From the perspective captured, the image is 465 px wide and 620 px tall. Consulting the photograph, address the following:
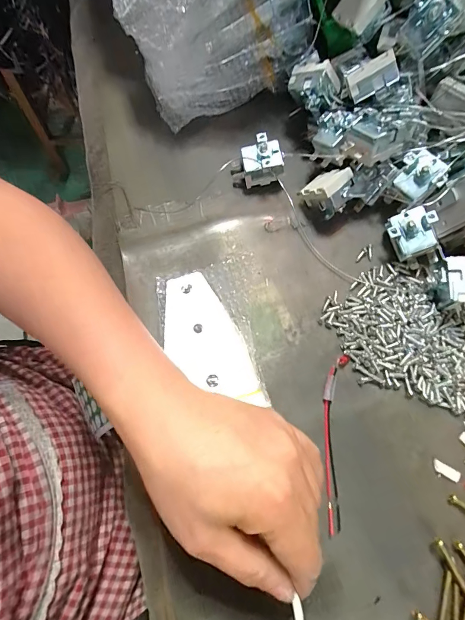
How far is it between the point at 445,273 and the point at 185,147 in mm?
255

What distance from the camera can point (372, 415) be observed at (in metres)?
0.25

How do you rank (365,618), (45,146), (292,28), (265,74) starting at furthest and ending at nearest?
1. (45,146)
2. (265,74)
3. (292,28)
4. (365,618)

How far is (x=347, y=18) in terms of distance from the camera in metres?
0.28

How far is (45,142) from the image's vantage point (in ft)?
3.70

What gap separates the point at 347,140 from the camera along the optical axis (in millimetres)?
276

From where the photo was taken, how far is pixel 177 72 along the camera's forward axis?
306 mm

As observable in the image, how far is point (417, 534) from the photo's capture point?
225 millimetres

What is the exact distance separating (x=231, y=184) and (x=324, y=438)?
232 millimetres

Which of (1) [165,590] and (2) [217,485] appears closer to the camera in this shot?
(2) [217,485]

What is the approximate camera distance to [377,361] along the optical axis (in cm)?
26.1

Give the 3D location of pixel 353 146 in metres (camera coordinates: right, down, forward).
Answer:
(0.097, -0.131, 0.272)

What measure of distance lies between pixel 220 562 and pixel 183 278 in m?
0.18

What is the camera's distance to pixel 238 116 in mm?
348

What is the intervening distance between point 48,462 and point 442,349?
0.32 meters

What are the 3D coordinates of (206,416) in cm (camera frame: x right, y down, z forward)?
(-1.3, 5.4, 17.1)

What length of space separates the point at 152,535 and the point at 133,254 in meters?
0.21

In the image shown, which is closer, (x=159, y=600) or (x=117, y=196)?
(x=159, y=600)

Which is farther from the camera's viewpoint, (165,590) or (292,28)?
(292,28)

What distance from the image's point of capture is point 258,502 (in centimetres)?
14.8

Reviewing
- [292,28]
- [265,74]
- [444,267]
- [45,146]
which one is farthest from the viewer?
[45,146]

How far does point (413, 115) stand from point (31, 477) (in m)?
0.41

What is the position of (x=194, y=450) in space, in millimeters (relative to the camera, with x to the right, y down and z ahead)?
(-18, 65, 158)
